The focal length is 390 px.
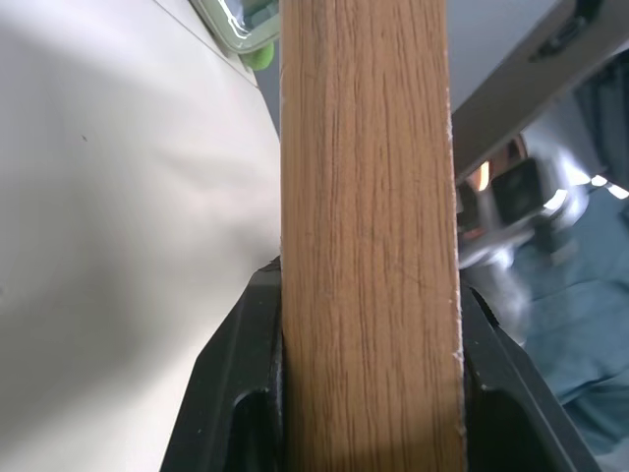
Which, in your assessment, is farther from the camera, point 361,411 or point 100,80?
point 100,80

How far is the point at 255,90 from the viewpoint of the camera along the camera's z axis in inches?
22.19

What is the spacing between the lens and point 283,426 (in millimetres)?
61

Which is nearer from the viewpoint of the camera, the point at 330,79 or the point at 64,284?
the point at 330,79

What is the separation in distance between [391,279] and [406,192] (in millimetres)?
14

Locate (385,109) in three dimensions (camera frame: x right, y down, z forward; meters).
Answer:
(0.012, -0.021, 0.064)

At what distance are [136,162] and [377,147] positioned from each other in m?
0.190

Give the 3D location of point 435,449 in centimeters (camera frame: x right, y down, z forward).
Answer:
(1.8, 3.1, 5.7)

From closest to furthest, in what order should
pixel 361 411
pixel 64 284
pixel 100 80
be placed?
1. pixel 361 411
2. pixel 64 284
3. pixel 100 80

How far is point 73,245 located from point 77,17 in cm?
13.6

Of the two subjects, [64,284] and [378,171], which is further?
[64,284]

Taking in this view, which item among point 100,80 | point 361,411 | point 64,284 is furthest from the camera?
point 100,80

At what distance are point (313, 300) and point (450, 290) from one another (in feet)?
0.070

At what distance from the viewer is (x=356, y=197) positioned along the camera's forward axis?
0.061 metres

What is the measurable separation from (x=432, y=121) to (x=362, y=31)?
0.020 m

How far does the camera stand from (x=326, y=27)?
6.5cm

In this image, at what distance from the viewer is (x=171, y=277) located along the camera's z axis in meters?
0.209

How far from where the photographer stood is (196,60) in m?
0.366

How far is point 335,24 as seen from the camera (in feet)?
0.212

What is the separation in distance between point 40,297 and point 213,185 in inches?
7.17

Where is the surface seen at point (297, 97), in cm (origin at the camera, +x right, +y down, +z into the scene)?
(-0.3, -2.4, 6.6)

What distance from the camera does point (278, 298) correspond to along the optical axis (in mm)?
74

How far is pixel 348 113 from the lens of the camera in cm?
6.3
